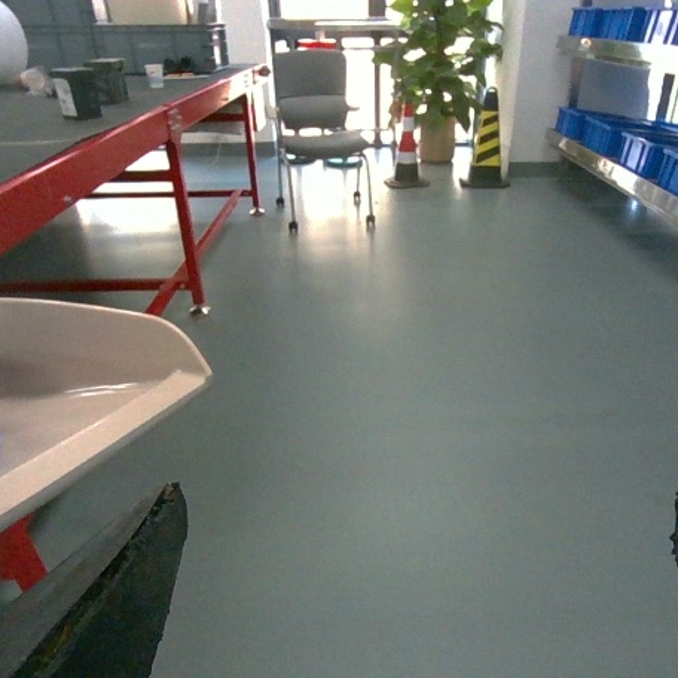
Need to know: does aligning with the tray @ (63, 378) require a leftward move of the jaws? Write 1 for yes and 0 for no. 1
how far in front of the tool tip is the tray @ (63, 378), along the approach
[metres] ~0.180 m
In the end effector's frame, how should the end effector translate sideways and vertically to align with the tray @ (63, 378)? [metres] left by 0.169 m, down by 0.086 m
